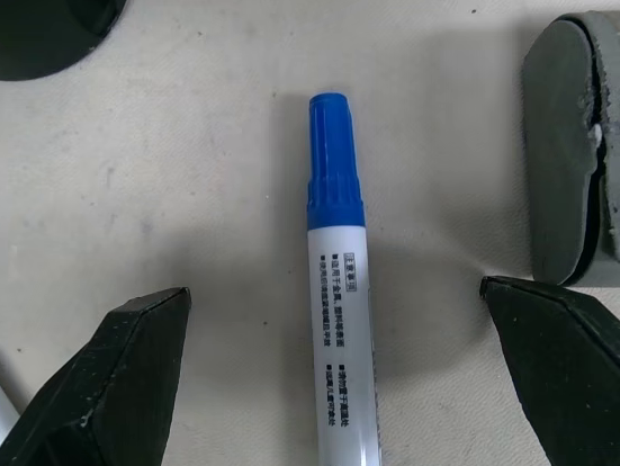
Please report the distance between the lens and point (23, 326). No need to be exact.
approximately 0.12 metres

Compute the depth of point (522, 126) in camera coordinates. No need to be exact.
approximately 0.11 metres

If you measured straight from point (23, 326) to point (102, 84) with a ruler, what would you get? No need to be exact.
approximately 0.07 metres

How much distance lies between point (522, 126) and point (395, 324), point to point? No need to be exact.
approximately 0.06 metres

Tell me if point (395, 324) is nearer to the camera than 0.3 metres. (Y/N)
Y

Point (7, 199) is how far from the camera? No need to be exact.
approximately 0.12 metres

